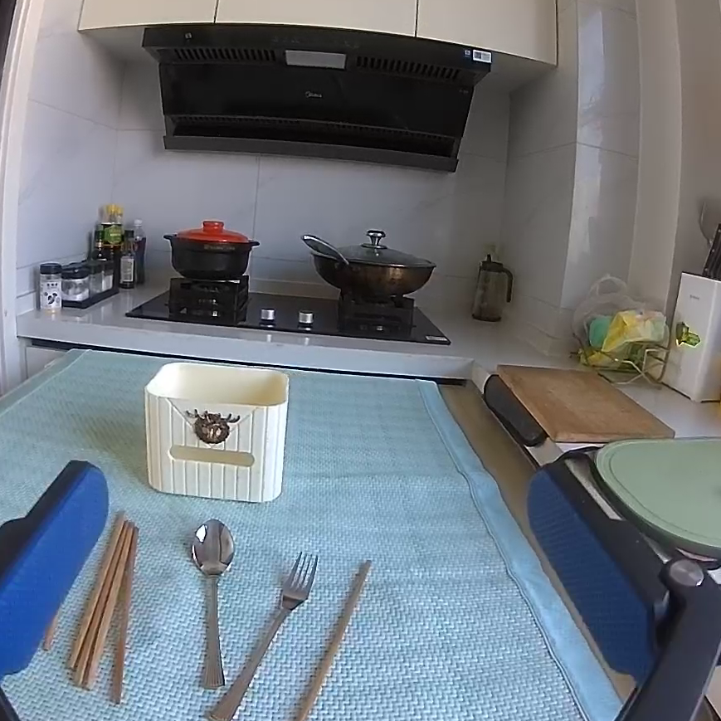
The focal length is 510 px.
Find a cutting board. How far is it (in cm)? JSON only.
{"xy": [579, 406], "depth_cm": 71.0}
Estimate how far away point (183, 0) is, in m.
1.075
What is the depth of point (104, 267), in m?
1.303
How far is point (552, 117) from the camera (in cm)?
114.7
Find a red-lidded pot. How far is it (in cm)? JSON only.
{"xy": [215, 253], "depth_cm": 124.6}
